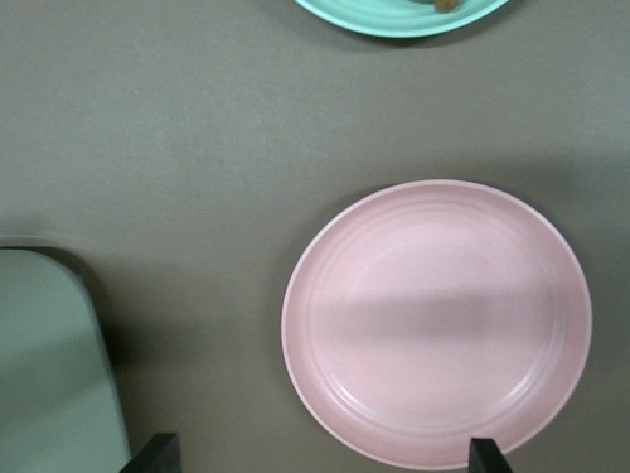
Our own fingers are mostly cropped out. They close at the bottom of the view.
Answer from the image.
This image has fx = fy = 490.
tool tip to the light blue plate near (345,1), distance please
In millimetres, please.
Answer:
~250 millimeters.
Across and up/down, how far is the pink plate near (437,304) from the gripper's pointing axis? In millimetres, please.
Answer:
Right by 65 millimeters; up by 30 millimeters.
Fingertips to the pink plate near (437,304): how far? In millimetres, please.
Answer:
~187 millimeters.
